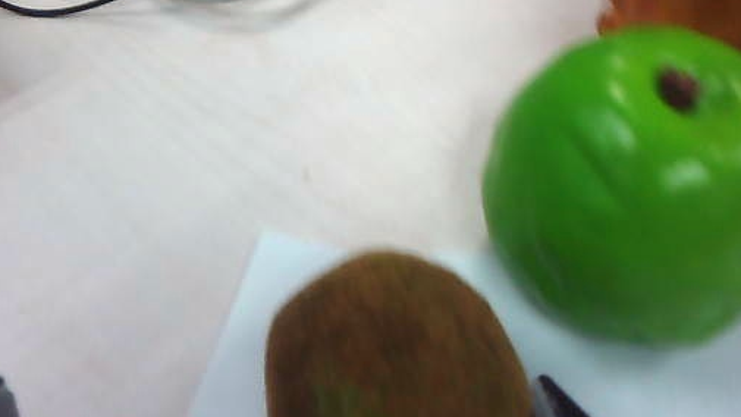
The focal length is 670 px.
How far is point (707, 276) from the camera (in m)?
0.147
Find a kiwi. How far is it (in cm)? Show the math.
Position in the image: (398, 376)
Endpoints: (264, 364), (521, 364)
Apparent size = 521 - 264 = 257 px
Actual size ~ 5.3 cm
Distance = focal length * actual size / apparent size = 670 * 5.3 / 257 = 13.8 cm
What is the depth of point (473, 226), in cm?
20.9
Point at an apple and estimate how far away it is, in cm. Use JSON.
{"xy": [640, 187], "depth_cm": 14.5}
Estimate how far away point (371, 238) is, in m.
0.206
